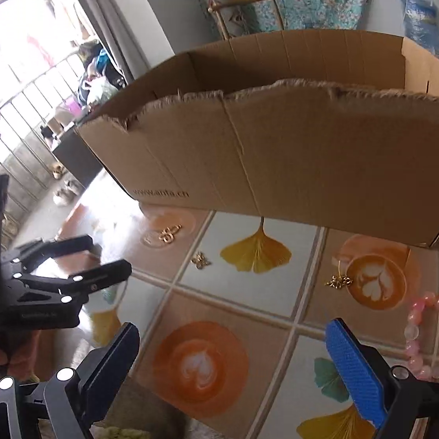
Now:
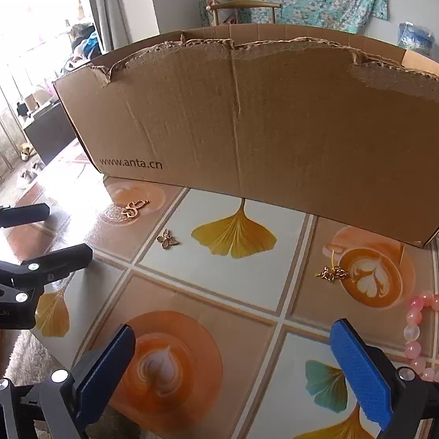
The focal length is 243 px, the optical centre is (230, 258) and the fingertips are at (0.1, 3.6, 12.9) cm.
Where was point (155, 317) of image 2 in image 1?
[194, 327]
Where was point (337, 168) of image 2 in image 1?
[335, 188]
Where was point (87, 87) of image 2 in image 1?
[107, 135]
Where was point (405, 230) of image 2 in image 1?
[409, 235]
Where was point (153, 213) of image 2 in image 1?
[187, 237]
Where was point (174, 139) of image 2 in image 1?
[193, 174]
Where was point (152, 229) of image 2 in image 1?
[187, 252]
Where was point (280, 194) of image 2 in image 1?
[292, 212]
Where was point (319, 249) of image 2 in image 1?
[329, 259]
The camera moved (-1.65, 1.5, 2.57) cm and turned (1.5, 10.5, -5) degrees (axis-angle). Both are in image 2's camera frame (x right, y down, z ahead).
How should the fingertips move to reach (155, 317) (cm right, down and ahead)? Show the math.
In image 1: (194, 327)
Lens distortion: too large to triangulate
Estimated depth ≈ 12.6 cm
Right of the camera ≈ -4.1 cm
Down from the camera ≈ 3.3 cm
From the fingertips = (right, down, depth) − fingertips = (-4.1, 3.3, 12.6) − (0.1, 3.6, 12.9) = (-4.2, -0.3, -0.3) cm
Between the fingers? maybe
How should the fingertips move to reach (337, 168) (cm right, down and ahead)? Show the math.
In image 1: (335, 188)
Lens distortion: noticeable, but triangulation still works here
Corrected for the turn = (335, 188) rotated by (-1.5, -10.5, 5) degrees = (290, 206)
Shift in x = 290 − 337 = -47 px
Pixels from centre = 290 − 230 = 60 px
Depth = (focal length × move right − pixels from centre × move ahead) / shift = (243 × (-1.65) − 60 × 2.57) / (-47) = (-400.95 − 154.2) / (-47) = -555.15 / (-47) = 11.8 cm
Right of the camera ≈ 5.9 cm
Down from the camera ≈ -5.0 cm
From the fingertips = (right, down, depth) − fingertips = (5.9, -5.0, 11.8) − (0.1, 3.6, 12.9) = (5.8, -8.6, -1.1) cm
Between the fingers? no
